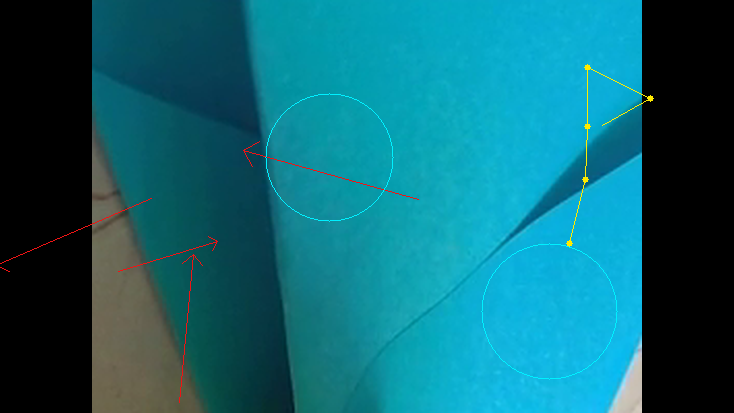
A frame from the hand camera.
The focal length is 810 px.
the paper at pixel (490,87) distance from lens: 0.093 meters
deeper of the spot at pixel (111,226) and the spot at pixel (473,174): The spot at pixel (473,174)
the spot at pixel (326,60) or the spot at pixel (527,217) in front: The spot at pixel (326,60)
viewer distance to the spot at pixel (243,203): 0.074 meters
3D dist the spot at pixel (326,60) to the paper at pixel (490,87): 0.025 meters
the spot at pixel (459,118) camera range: 0.091 meters
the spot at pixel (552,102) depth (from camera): 0.102 meters
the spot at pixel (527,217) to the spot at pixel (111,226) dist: 0.057 meters
